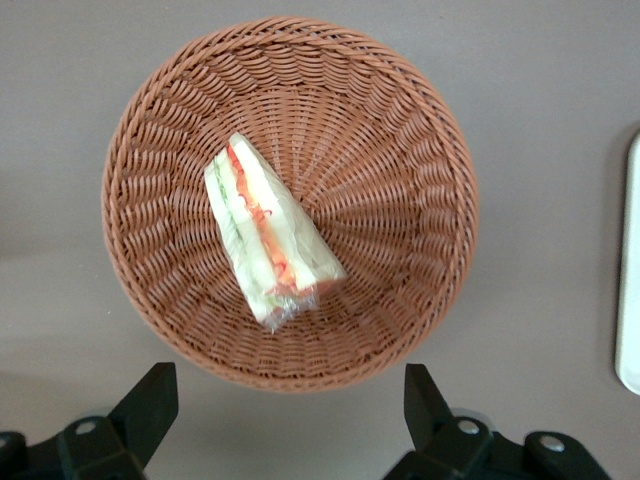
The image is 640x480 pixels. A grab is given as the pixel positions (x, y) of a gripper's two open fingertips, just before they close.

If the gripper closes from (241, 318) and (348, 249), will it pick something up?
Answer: Yes

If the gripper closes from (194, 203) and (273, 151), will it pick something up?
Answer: No

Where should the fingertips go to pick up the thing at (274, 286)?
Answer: [[221, 289], [314, 220]]

